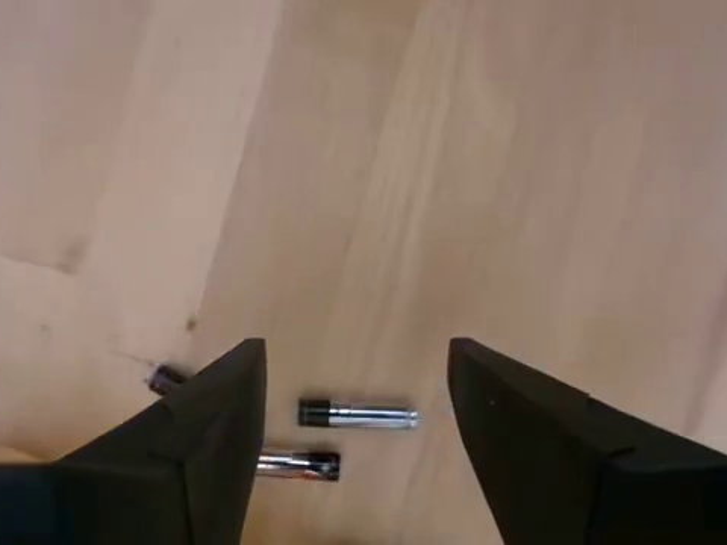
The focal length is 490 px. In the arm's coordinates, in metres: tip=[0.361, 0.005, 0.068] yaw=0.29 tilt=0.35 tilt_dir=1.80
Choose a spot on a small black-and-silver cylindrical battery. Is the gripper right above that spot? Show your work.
Small black-and-silver cylindrical battery: pixel (321, 414)
Spot straight below the gripper: (345, 331)
Gap right in the image ≈ -0.010 m
Gap up in the image ≈ -0.028 m
Image right, in the arm's axes = (cos(yaw), sin(yaw)) = (cos(0.29), sin(0.29)) = (0.958, 0.286)
Image up, in the arm's axes = (-sin(yaw), cos(yaw)) = (-0.286, 0.958)
Move = gap right × image right + gap up × image up = -0.010 × (0.958, 0.286) + (-0.028) × (-0.286, 0.958) = (-0.002, -0.030) m
Target = tip + move = (0.361, 0.005) + (-0.002, -0.030) = (0.359, -0.025) m
Length of the move = √((-0.002)² + (-0.030)²) = 0.030 m
Lined up (within 0.02 m)? 0.030 ≥ 0.02, so no
